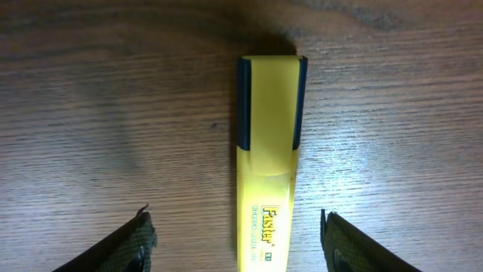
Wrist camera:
Robot self-check: advance 0.9 inches in gripper direction; still short of the yellow highlighter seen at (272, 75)? Write 1 for yes and 0 for no.
0
Which way and how far, horizontally and vertically, to line the fingers up with the yellow highlighter? Use a full sentence.
Relative to where the gripper currently aims, the yellow highlighter lies 0.4 inches right and 2.2 inches up.
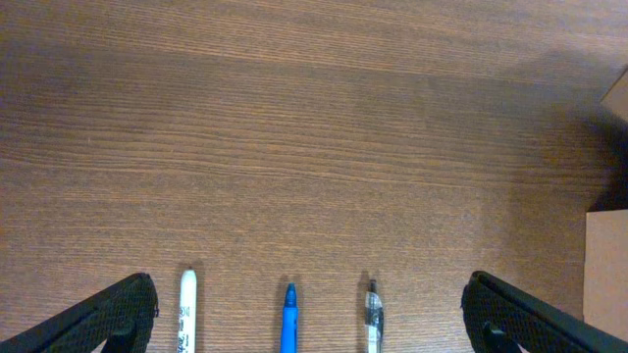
Robot self-check: advance 2 inches in gripper direction; still short of the blue pen? Write 1 for yes and 0 for no.
1
Which way and how far, horizontally and vertically, to line the fingers up with the marker seen at (188, 327)? Use a full sentence.
Relative to where the gripper currently aims, the marker seen at (188, 327) lies 3.5 inches left and 4.9 inches down.
